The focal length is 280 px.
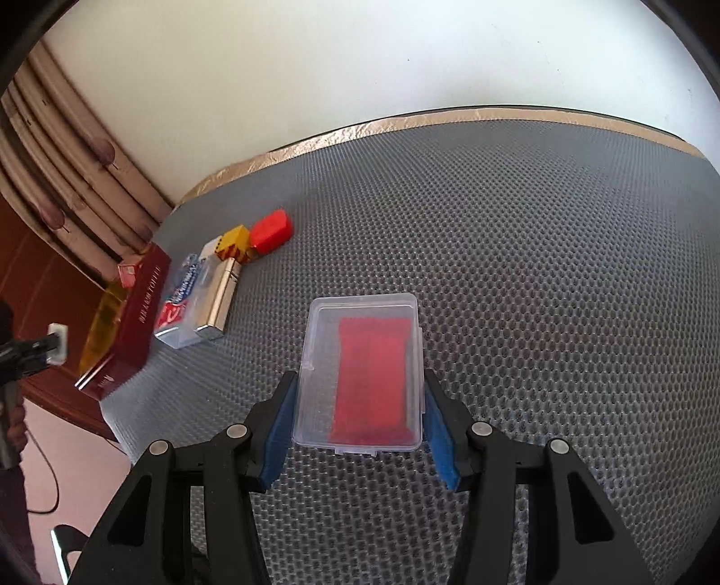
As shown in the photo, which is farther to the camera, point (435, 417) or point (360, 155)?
point (360, 155)

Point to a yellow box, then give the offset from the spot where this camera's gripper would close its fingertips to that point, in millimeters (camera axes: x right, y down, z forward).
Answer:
[234, 241], offset (-130, -103, 134)

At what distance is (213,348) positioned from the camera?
0.766 ft

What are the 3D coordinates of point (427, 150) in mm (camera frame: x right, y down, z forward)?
(79, -177, 274)

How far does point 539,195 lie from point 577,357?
0.14 meters

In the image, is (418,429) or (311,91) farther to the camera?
(311,91)

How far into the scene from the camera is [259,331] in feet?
0.73

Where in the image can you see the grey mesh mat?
[540,270]

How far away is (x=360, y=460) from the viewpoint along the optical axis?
140 millimetres

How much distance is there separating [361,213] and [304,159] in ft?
0.73

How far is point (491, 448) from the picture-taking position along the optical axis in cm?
6.4

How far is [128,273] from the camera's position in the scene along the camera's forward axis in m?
0.35

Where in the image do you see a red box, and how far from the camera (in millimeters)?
[270, 232], 267 millimeters

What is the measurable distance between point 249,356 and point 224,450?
0.507 ft

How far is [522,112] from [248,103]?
1.655 ft

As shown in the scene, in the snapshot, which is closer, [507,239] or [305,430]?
[305,430]

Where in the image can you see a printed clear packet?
(184, 302)

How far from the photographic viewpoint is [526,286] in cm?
15.4

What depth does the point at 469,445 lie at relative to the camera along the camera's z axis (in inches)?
2.76

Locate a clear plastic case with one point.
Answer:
(360, 374)

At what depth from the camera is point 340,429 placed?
0.10 meters

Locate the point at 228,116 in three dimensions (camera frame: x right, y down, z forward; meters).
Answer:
(-0.290, -0.422, 0.463)
